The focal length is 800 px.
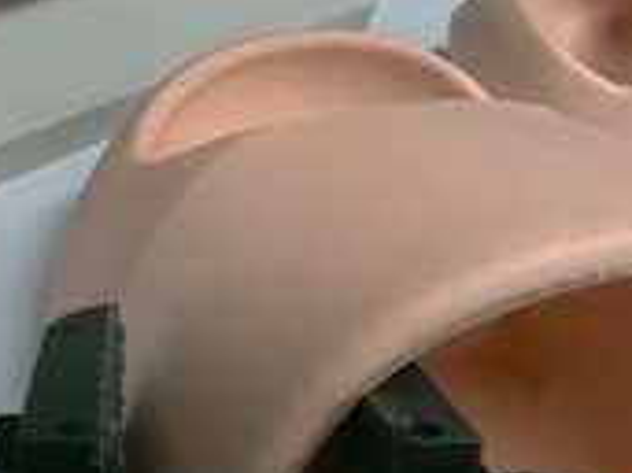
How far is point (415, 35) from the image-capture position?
0.314 meters

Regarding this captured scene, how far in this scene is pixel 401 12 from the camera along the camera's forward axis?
32.4cm

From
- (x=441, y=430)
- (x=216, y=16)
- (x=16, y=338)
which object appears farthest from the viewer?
(x=216, y=16)

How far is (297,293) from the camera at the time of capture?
0.276ft

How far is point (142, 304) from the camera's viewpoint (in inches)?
3.96

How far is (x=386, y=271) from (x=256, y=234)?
0.018 meters

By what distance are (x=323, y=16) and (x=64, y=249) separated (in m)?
0.153

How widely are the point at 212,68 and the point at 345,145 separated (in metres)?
0.072

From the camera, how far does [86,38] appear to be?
22.2 centimetres

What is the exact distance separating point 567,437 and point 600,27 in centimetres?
12.8

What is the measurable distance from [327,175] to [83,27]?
0.154m

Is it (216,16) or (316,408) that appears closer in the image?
(316,408)

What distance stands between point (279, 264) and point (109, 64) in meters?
0.147

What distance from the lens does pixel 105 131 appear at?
206mm

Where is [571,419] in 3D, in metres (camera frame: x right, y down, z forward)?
(0.049, 0.037, 0.171)

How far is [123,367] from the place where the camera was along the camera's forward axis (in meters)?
0.092

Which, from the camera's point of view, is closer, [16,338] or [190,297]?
[190,297]

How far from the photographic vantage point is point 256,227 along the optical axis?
9.4 cm

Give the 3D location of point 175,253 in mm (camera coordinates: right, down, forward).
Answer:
(-18, 2, 100)

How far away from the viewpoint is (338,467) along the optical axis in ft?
0.269

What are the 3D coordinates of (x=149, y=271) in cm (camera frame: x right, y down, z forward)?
(-2.2, 0.5, 10.4)

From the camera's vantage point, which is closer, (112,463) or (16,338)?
(112,463)

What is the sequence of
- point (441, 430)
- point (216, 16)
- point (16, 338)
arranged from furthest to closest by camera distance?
point (216, 16), point (16, 338), point (441, 430)
